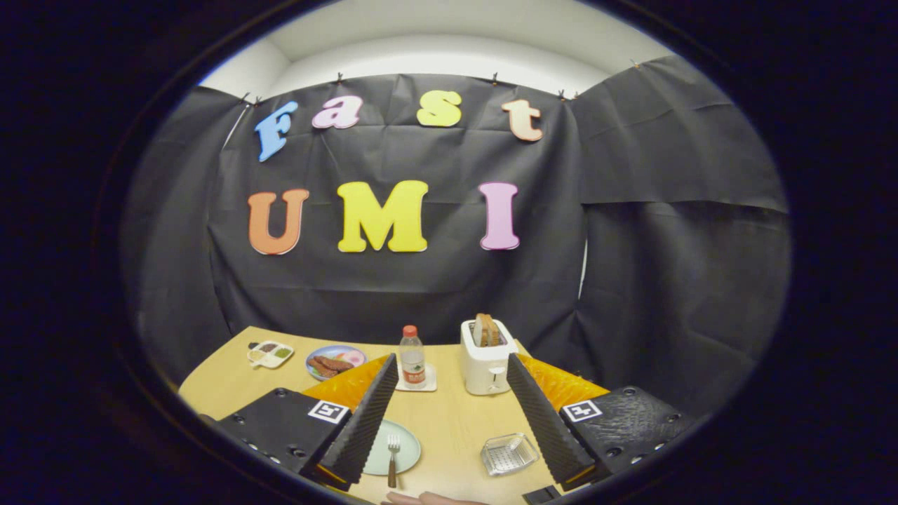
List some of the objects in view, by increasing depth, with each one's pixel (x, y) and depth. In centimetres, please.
- white toaster: [484, 369]; 45.9 cm
- plastic bottle: [411, 350]; 48.8 cm
- plate with sausages: [323, 363]; 52.1 cm
- bread slice: [480, 337]; 54.2 cm
- yellow letter: [439, 108]; 84.7 cm
- yellow letter: [401, 211]; 85.3 cm
- orange letter: [520, 113]; 89.2 cm

